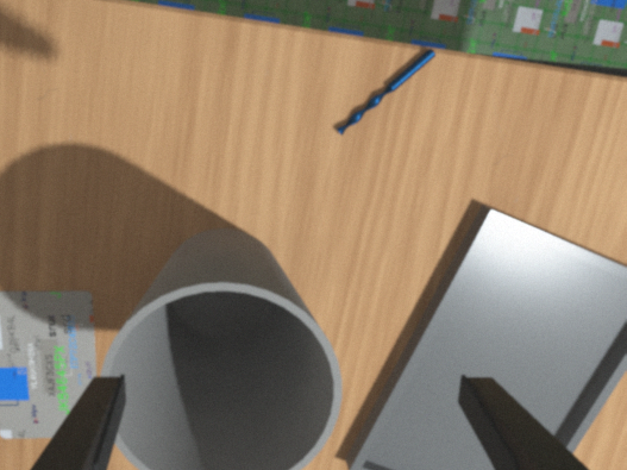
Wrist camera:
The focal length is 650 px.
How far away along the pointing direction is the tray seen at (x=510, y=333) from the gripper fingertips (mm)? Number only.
185
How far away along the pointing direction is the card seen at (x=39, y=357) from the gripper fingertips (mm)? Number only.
182
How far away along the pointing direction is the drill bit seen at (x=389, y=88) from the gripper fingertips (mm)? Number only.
187
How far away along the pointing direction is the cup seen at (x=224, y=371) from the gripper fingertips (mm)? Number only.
152
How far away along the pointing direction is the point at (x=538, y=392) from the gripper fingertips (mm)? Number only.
184
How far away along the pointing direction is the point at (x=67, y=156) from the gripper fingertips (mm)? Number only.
187
